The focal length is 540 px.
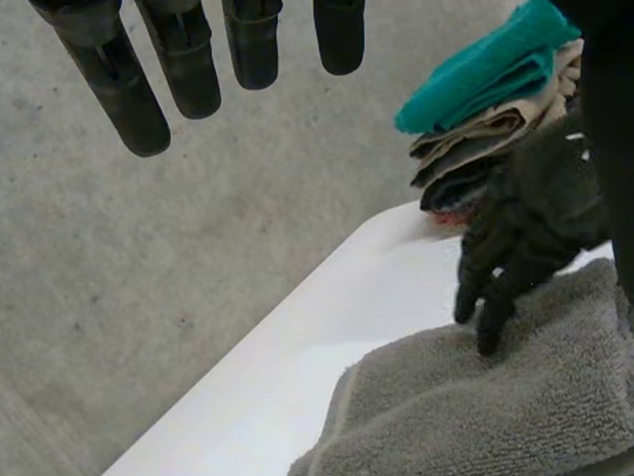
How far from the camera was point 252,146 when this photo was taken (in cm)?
88.2

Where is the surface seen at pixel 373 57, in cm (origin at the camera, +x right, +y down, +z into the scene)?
(12.0, -37.9, 114.7)

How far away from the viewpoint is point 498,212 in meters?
0.289

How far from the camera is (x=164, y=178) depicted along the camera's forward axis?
0.766m

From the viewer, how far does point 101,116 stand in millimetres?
725

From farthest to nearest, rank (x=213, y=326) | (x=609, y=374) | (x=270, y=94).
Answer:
(x=270, y=94)
(x=213, y=326)
(x=609, y=374)

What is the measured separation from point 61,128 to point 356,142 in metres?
0.542

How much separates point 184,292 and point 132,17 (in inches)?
15.33

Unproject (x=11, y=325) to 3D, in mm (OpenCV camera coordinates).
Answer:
(-332, 96, 606)

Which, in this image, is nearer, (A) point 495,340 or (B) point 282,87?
(A) point 495,340

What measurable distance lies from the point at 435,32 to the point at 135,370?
3.521ft

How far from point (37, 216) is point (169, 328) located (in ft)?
0.681

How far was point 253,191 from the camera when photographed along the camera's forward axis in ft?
2.841

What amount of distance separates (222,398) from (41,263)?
0.847ft

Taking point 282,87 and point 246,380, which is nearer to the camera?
point 246,380

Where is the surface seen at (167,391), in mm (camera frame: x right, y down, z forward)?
(-194, 200, 704)

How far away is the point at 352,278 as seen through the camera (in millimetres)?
766

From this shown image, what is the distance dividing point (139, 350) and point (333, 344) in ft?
0.862

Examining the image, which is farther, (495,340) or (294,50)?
(294,50)

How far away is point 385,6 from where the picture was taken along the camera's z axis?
121.5 cm

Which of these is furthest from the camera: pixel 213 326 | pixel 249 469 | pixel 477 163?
pixel 213 326

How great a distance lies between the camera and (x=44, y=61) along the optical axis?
27.25 inches

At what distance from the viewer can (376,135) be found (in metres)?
1.105
